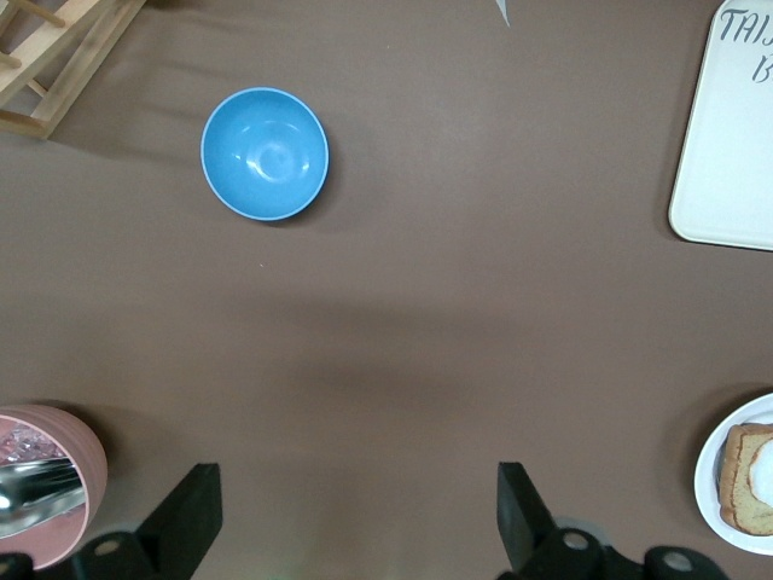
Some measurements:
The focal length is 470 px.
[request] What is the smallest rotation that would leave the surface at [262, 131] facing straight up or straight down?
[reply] 22°
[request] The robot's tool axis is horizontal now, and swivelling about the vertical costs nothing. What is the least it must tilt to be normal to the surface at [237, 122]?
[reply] 42°
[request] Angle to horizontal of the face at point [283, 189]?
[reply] 17°
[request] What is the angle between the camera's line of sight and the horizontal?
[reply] 80°
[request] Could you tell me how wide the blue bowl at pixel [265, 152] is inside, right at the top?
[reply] 5 in
